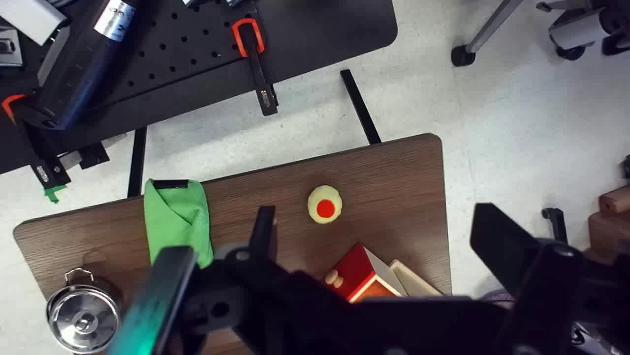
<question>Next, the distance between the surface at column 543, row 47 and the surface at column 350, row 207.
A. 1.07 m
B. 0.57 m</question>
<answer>A</answer>
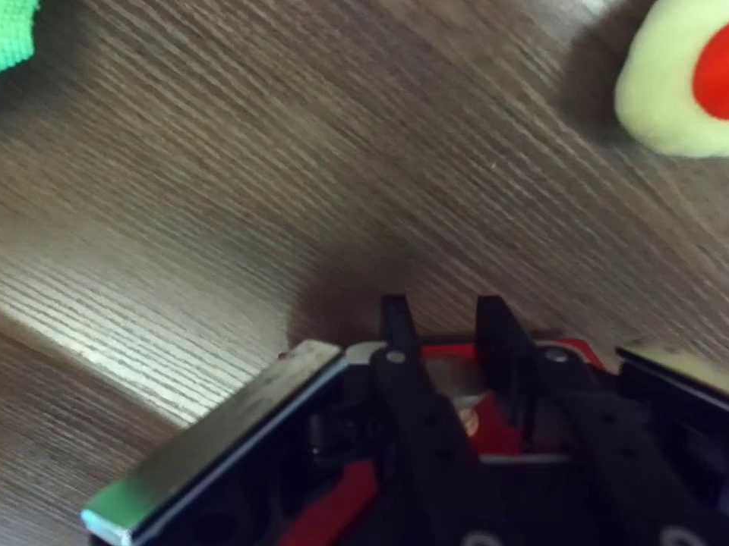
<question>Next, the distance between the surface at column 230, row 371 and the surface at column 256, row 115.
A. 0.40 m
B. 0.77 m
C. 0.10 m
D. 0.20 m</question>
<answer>C</answer>
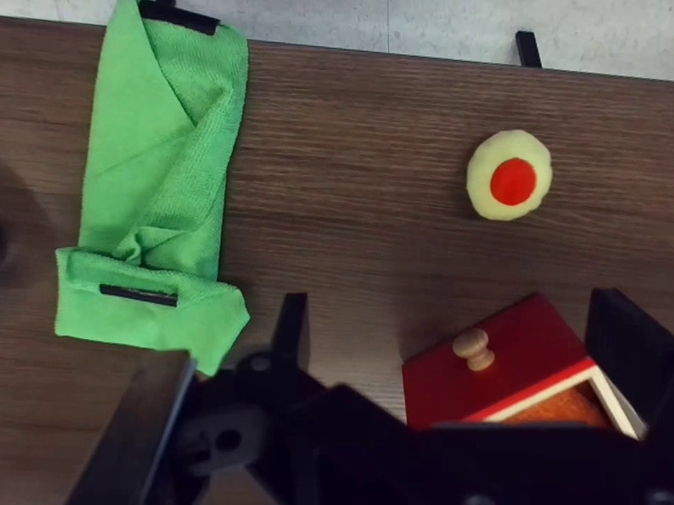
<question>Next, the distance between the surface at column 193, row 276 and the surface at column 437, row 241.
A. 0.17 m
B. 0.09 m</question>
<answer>A</answer>
